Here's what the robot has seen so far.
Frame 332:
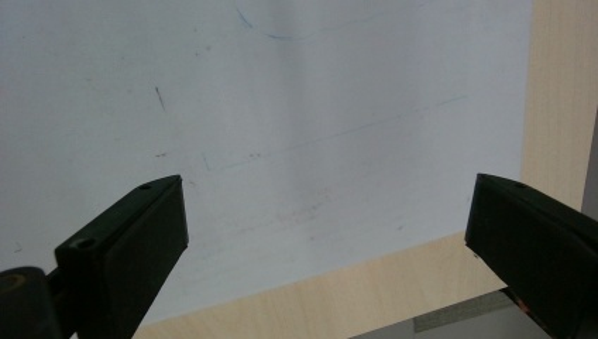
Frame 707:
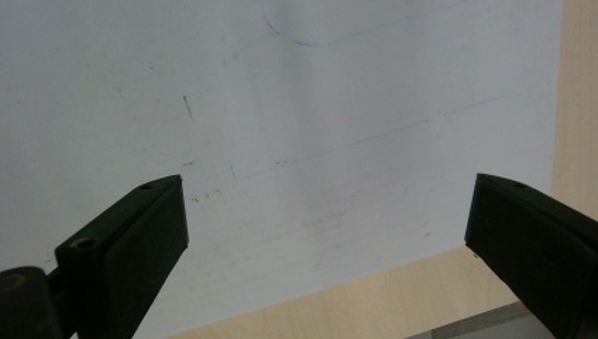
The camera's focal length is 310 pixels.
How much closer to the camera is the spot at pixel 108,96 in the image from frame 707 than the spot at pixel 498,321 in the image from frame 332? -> 1.12 meters
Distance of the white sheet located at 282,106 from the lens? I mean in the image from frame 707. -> ~0.21 meters
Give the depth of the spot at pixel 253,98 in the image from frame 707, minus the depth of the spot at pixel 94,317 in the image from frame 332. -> 0.14 meters
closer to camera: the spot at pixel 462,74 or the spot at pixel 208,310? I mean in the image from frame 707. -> The spot at pixel 462,74
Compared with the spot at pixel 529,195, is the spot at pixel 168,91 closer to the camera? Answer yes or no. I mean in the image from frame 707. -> No
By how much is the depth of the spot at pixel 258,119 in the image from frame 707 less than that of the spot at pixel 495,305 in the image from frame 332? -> 1.06 meters
